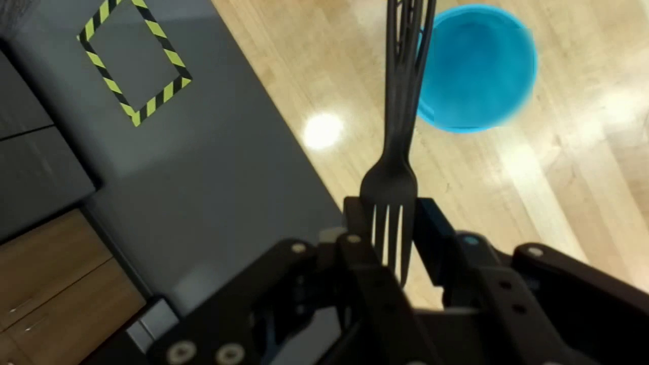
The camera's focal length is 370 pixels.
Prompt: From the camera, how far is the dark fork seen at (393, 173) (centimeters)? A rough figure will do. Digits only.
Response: 17

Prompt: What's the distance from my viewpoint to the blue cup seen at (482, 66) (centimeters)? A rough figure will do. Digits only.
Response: 24

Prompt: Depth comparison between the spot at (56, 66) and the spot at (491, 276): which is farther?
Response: spot at (56, 66)

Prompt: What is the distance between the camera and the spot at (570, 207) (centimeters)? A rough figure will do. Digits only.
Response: 35

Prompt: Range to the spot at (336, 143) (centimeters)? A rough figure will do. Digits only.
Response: 40

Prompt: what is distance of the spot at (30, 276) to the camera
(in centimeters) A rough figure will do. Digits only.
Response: 164

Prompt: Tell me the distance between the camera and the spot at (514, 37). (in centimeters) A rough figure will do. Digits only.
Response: 22

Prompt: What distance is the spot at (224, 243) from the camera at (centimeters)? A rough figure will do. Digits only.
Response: 191

